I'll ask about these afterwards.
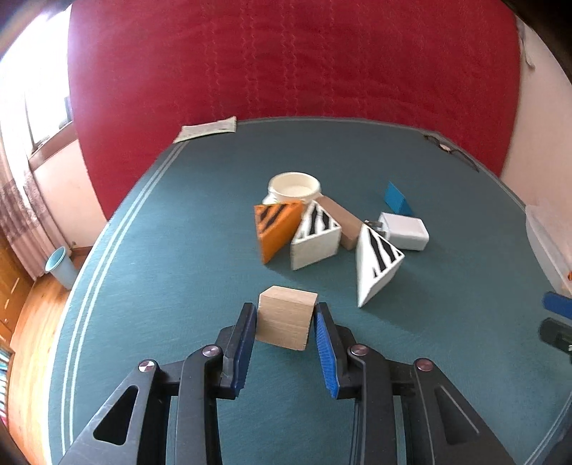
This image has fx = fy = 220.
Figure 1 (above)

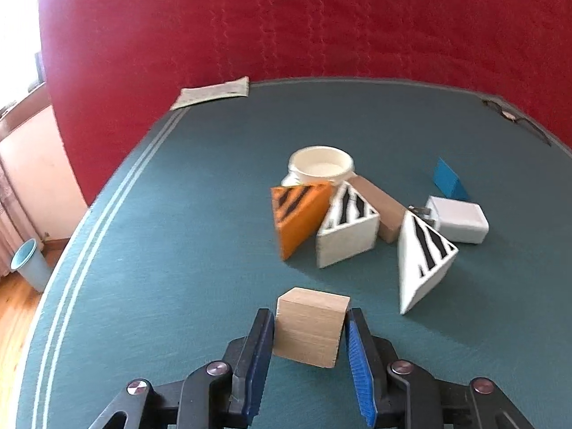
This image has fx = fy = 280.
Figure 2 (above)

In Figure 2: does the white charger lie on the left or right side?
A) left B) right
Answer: B
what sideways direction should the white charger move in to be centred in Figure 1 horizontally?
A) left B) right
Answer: A
